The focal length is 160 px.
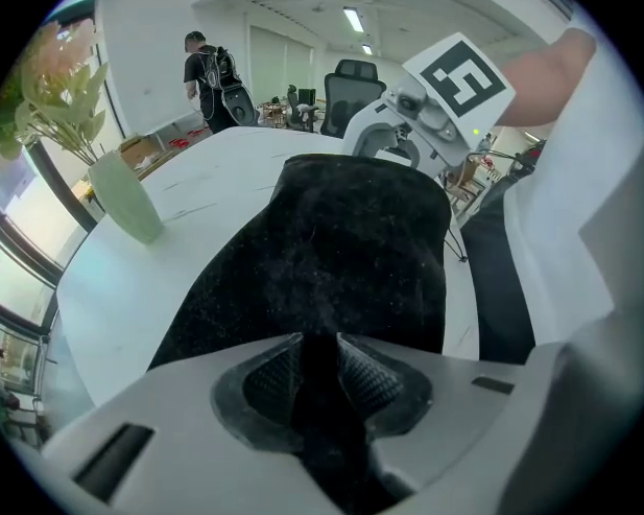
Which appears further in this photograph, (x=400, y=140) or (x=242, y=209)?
(x=242, y=209)

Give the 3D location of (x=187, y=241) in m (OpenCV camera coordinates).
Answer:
(-0.169, -0.019, 0.162)

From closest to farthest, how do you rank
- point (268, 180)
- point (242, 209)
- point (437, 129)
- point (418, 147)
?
point (437, 129)
point (418, 147)
point (242, 209)
point (268, 180)

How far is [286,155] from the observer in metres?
0.302

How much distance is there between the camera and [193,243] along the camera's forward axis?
162mm

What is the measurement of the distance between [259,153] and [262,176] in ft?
0.365

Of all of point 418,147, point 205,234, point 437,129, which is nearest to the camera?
point 437,129

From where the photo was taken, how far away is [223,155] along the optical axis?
293 mm

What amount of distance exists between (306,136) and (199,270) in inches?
17.45

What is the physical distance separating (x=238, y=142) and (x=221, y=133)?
164 millimetres

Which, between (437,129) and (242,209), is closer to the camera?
(437,129)

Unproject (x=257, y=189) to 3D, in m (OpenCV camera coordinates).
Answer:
(-0.101, -0.107, 0.226)

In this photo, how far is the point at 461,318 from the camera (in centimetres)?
14.4

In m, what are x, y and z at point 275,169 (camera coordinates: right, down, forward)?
(-0.087, -0.162, 0.263)

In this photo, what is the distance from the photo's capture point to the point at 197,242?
0.535 ft

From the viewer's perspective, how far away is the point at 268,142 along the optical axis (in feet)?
1.119

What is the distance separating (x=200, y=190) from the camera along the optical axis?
0.217 meters

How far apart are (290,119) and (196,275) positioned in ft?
14.195

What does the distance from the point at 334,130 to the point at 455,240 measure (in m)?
1.493

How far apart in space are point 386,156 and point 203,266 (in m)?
0.471

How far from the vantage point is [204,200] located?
0.205m

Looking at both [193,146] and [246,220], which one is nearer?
[246,220]

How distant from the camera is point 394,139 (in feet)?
0.475
